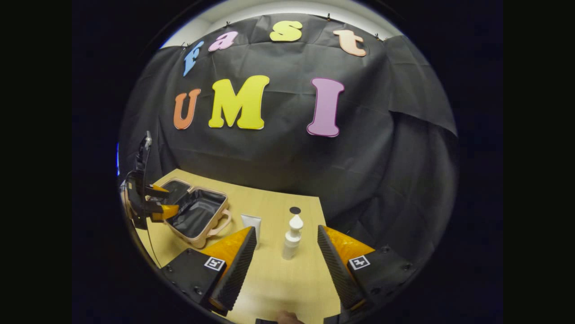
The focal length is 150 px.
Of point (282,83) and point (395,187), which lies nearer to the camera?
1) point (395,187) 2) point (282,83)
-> 2
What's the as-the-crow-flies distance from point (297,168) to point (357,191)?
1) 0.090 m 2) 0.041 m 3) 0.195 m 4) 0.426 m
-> 4
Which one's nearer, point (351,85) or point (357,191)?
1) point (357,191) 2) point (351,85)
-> 2
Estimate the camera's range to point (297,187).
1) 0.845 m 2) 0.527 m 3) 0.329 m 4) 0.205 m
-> 1
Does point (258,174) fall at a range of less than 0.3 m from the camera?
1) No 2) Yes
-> 1
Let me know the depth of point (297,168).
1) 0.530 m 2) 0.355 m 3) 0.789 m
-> 3
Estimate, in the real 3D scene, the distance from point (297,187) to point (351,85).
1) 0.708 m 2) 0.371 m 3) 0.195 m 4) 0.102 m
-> 1
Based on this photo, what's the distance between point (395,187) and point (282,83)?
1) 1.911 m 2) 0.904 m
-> 2
